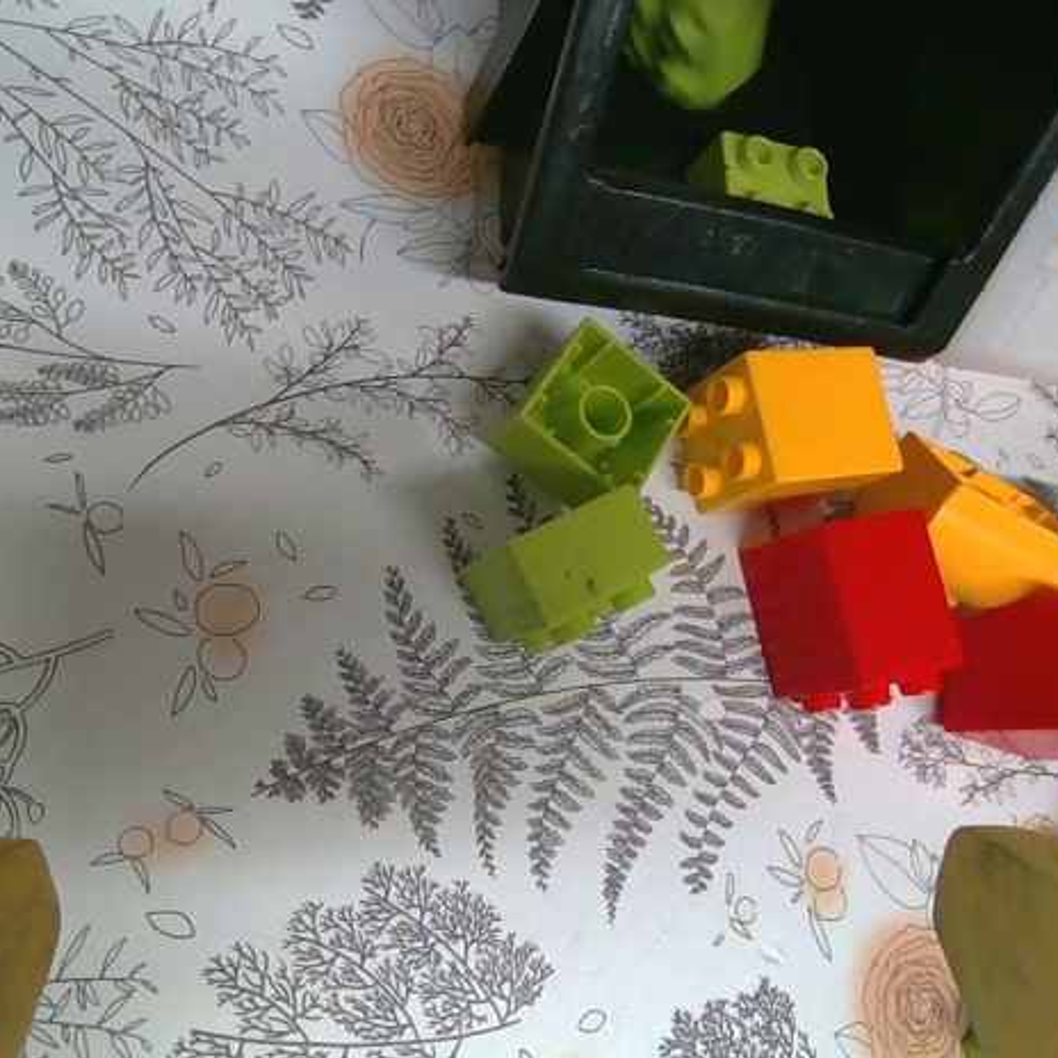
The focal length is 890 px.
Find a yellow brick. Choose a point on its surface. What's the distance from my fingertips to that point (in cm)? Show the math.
Where the fingertips would meet: at (494, 873), depth: about 9.4 cm
Yellow brick: at (785, 422), depth: about 20.2 cm
Ahead = object depth - fingertip depth = 20.2 - 9.4 = 10.8 cm
Right of the fingertips: about 6.8 cm
Down from the fingertips: about -6.3 cm
Total distance = sqrt(ahead^2 + right^2 + down^2) = sqrt(10.8^2 + 6.8^2 + (-6.3)^2) = 14.2 cm
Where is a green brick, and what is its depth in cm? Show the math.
Position in the image: (589, 434)
Opposite edges: (547, 488), (643, 363)
Size in pixels = sqrt((643 - 547)^2 + (488 - 363)^2) = 158 px
True size: about 3.6 cm
Depth = focal length * true size / size in pixels = 890 * 3.6 / 158 = 20.3 cm
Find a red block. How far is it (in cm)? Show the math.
Position in the image: (847, 593)
Opposite edges: (759, 638), (945, 591)
Size in pixels = sqrt((945 - 759)^2 + (638 - 591)^2) = 192 px
True size: about 4.4 cm
Depth = focal length * true size / size in pixels = 890 * 4.4 / 192 = 20.4 cm
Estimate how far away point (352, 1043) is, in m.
0.174
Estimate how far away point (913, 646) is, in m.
0.201
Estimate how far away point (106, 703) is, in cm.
17.2
